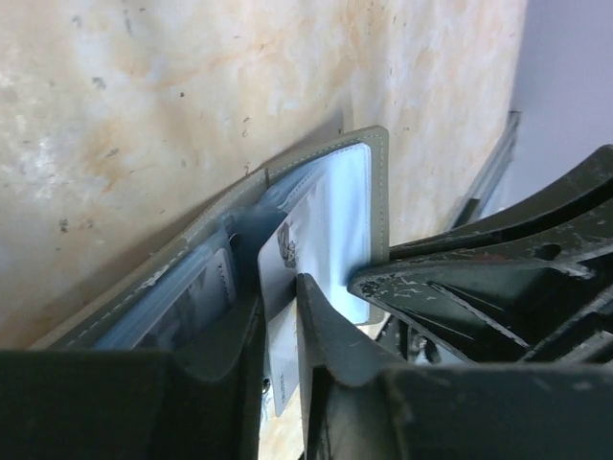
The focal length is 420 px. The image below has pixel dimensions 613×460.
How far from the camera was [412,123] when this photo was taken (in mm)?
252

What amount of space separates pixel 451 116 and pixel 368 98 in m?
0.150

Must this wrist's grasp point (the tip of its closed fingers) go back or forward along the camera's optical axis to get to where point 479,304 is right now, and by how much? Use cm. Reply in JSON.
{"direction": "forward", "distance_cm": 3.7}

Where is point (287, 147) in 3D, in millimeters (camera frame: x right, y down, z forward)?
(-7, -30, 150)

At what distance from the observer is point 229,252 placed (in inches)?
4.79

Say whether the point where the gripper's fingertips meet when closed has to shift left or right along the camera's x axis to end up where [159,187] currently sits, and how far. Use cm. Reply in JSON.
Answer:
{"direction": "left", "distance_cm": 3.0}

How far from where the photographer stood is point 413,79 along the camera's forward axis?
0.775 ft

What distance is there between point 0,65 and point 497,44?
41.8cm

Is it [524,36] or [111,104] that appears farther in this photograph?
[524,36]

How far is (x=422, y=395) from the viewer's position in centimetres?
3.2

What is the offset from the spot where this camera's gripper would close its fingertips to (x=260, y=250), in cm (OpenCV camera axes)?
(-0.6, -1.3, -2.3)

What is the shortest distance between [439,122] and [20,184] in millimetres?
274

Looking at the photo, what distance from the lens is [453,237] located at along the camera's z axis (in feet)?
0.624

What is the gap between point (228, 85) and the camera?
0.118 meters

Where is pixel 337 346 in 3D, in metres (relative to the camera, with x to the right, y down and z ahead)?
(0.006, 0.023, 0.084)

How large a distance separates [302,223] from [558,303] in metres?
0.114

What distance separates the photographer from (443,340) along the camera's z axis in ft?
0.634

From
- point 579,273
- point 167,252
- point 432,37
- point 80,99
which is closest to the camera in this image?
point 80,99

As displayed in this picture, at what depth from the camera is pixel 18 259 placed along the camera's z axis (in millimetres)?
80

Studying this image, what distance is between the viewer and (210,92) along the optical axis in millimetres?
112

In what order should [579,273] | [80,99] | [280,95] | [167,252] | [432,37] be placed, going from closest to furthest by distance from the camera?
[80,99], [167,252], [280,95], [579,273], [432,37]

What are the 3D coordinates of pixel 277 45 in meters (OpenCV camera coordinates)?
(-0.010, -0.059, 0.131)

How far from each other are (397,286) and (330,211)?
5.1 centimetres

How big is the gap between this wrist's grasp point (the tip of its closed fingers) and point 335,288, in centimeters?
4.6

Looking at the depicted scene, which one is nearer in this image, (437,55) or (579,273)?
(579,273)

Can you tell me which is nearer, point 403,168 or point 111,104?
point 111,104

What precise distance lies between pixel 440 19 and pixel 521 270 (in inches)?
6.24
